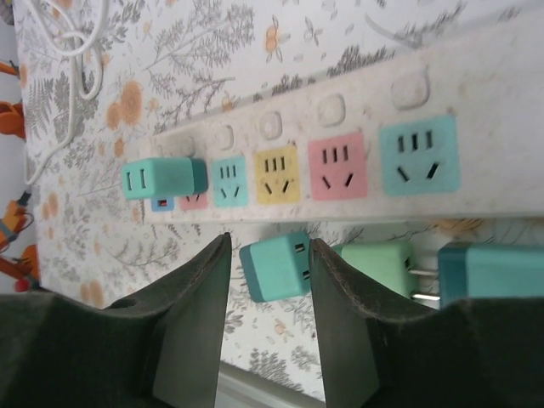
If the teal plug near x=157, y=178 were perfectly sharp in this shot, would any blur on the white power strip come from it being in front of the focus or behind the focus?

In front of the focus.

For someone standing opposite the camera and facing it, is the teal plug to their left or right of the white power strip?

Right.

Suppose someone mistakenly exchanged the positions of the teal plug and the white power strip. Would the teal plug end up on the left or right of the white power strip from this camera's view?

Right.

Of the statements the teal plug is nearer or the white power strip is nearer, regarding closeness to the lens, which one is an error?

The teal plug is nearer.

